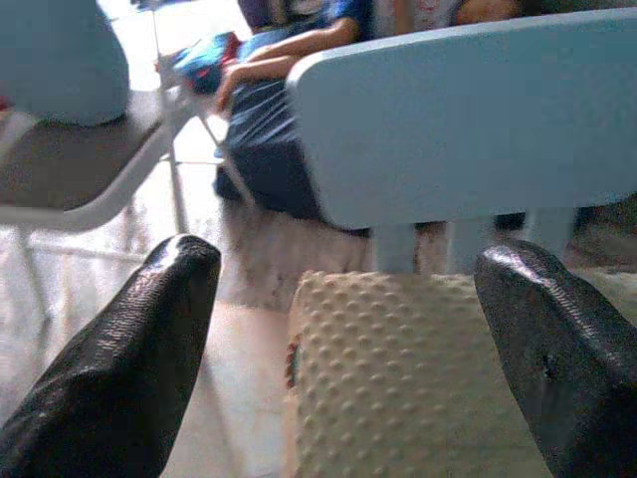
How far is the spot at pixel column 522, row 369 from where the picture was taken? [metres] Roughly is fine.
Answer: Approx. 0.08 meters.
How far into the scene is the spot at pixel column 566, row 45, counting from the camera? [metres] Roughly is fine.
Answer: Approx. 0.33 meters.
which is deeper the spot at pixel column 499, row 111 or the spot at pixel column 539, row 238
Answer: The spot at pixel column 539, row 238.
